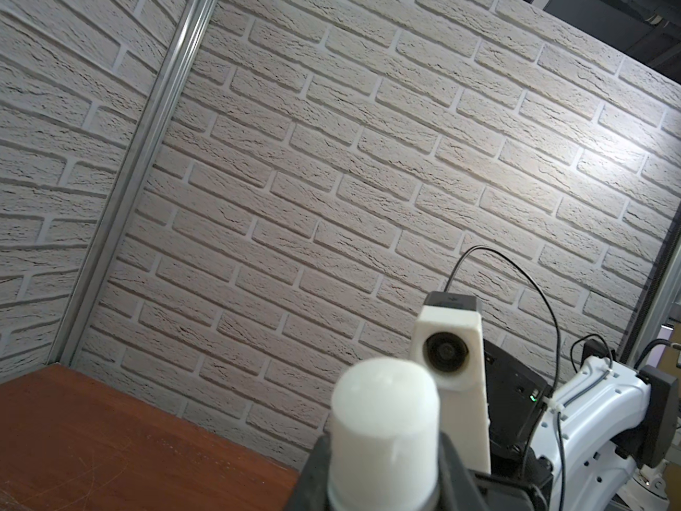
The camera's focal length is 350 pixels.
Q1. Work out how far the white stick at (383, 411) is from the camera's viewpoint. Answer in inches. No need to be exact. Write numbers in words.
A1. three inches

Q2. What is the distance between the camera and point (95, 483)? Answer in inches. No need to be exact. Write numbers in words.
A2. twenty inches

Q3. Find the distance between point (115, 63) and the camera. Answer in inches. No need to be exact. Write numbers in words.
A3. twenty-four inches

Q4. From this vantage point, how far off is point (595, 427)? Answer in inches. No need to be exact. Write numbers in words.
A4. thirteen inches

